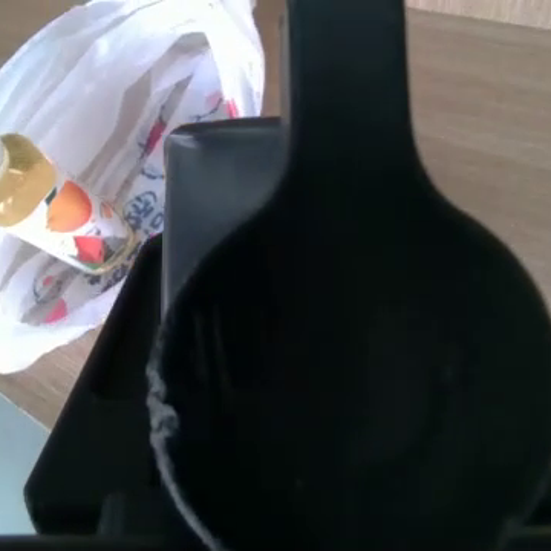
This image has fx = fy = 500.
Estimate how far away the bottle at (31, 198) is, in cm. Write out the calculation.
Actual span ~ 5.8 cm
Endpoints: (6, 230), (56, 168)
Span in pixels = sqrt((56 - 6)**2 + (230 - 168)**2) = 80 px
Distance from the camera = focal length * actual span / span in pixels = 500 * 5.8 / 80 = 36.2 cm
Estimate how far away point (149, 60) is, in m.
0.489
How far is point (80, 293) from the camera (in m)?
0.467
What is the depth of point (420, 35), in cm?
44.9
